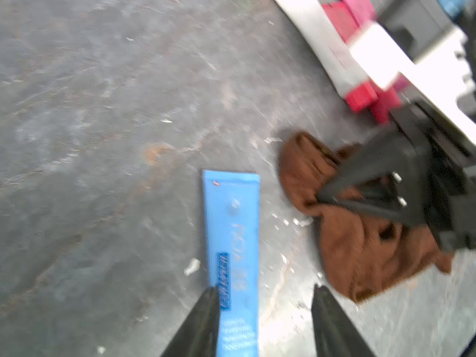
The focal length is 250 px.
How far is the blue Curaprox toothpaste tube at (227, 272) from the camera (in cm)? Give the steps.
Real size ~ 3.4 cm
Edge pixels: (209, 272), (258, 272)
Size in pixels = 258 - 209 = 49 px
Depth = focal length * real size / size in pixels = 250 * 3.4 / 49 = 17.3 cm
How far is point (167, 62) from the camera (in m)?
0.209
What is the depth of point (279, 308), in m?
0.190
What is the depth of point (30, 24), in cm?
18.0
